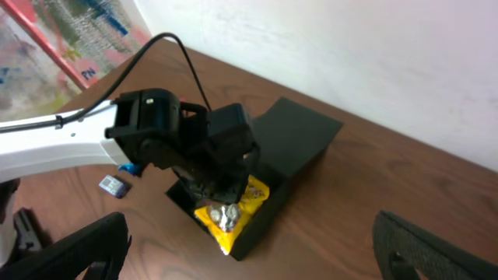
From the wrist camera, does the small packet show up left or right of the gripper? left
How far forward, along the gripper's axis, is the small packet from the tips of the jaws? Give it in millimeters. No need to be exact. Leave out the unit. 297
